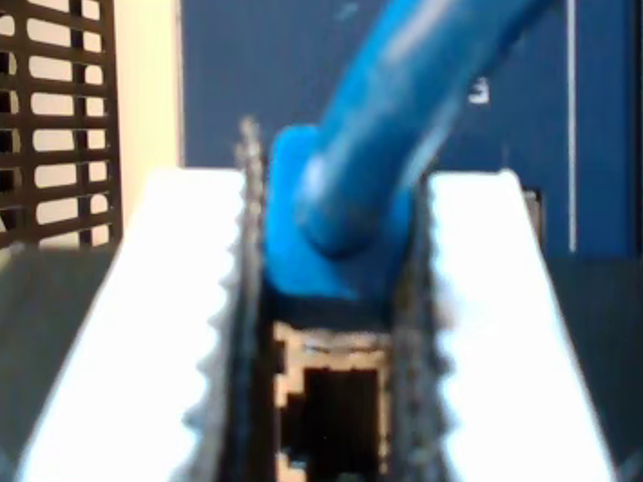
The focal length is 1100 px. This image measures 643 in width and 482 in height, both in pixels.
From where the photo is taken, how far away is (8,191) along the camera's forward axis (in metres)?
0.43

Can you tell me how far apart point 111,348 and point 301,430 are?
38 millimetres

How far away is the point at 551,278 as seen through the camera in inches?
3.50

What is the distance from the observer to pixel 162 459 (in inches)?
2.75

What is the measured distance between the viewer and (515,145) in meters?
0.11

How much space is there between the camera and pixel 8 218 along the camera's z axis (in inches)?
17.08

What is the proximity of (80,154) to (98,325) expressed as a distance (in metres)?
0.45

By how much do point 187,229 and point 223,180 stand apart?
10 mm

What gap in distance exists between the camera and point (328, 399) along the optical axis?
0.12 m

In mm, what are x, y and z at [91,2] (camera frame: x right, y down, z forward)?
(-109, -113, 527)

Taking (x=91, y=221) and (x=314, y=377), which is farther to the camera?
(x=91, y=221)

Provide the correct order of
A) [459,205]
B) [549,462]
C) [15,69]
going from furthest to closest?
[15,69]
[459,205]
[549,462]

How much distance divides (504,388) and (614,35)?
0.143ft

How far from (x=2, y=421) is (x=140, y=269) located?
20 mm

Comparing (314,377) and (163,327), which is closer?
(163,327)

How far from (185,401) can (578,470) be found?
2.6 centimetres

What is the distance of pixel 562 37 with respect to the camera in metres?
0.10

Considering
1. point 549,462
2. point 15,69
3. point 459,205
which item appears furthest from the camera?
point 15,69

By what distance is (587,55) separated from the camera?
104 millimetres

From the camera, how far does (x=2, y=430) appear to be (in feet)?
0.24

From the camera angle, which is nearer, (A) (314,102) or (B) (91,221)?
(A) (314,102)

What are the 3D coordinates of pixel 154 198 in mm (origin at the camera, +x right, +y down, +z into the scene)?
(-15, -4, 101)

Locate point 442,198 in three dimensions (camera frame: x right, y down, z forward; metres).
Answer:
(0.011, -0.004, 0.100)
